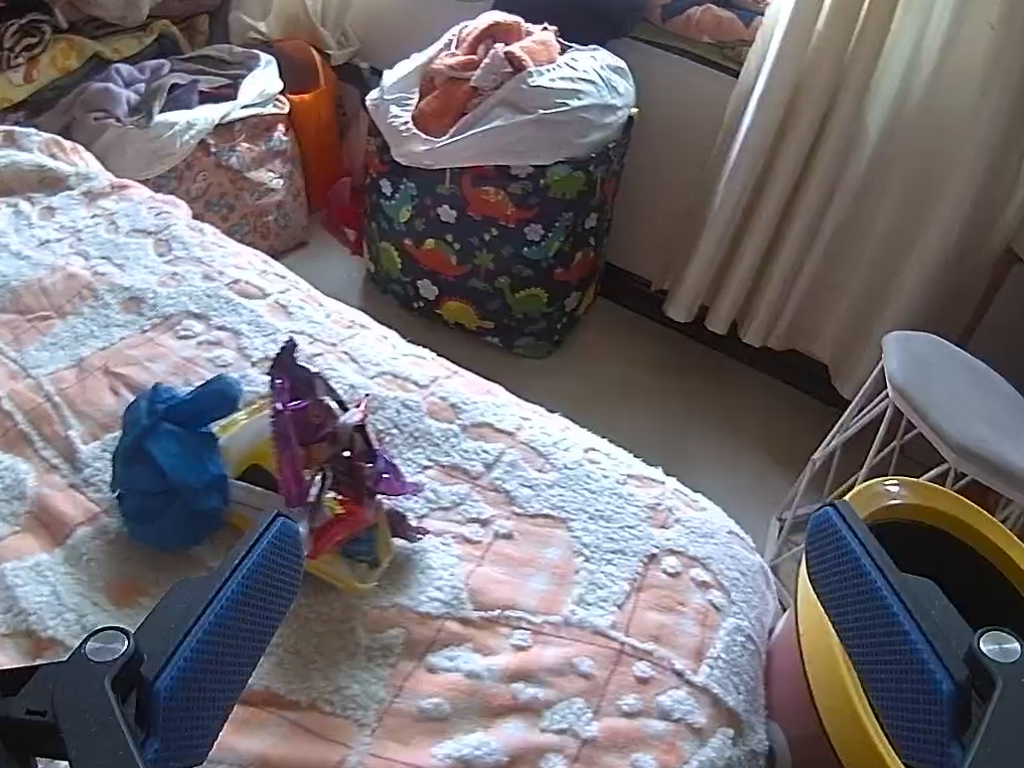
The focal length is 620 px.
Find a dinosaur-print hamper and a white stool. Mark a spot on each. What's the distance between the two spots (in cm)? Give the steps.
Dinosaur-print hamper: at (498, 251), depth ≈ 112.7 cm
White stool: at (929, 387), depth ≈ 72.1 cm
Offset in the image plane ≈ 64.6 cm
Depth offset = 112.7 − 72.1 = 40.6 cm
Straight-line distance = √(offset in the image plane² + depth offset²) = √(64.6² + 40.6²) = 76.3 cm
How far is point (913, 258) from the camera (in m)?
1.121
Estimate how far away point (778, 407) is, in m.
1.397
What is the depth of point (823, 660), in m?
0.228
